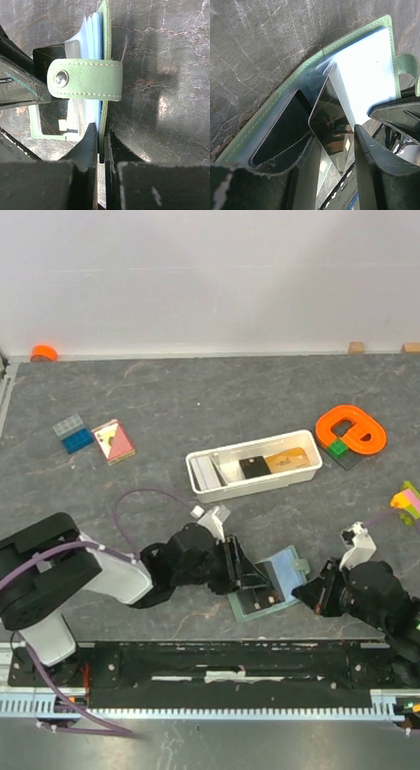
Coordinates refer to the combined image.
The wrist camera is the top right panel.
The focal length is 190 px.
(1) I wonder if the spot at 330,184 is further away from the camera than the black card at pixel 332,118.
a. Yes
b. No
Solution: a.
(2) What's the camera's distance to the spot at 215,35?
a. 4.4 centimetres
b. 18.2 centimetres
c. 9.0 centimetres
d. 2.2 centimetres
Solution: c.
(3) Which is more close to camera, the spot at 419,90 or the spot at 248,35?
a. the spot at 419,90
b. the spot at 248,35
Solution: b.
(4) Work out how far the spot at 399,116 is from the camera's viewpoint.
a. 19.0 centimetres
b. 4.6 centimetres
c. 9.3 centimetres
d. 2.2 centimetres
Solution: a.
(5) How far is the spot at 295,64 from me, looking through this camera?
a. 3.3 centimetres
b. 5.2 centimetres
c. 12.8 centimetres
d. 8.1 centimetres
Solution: c.
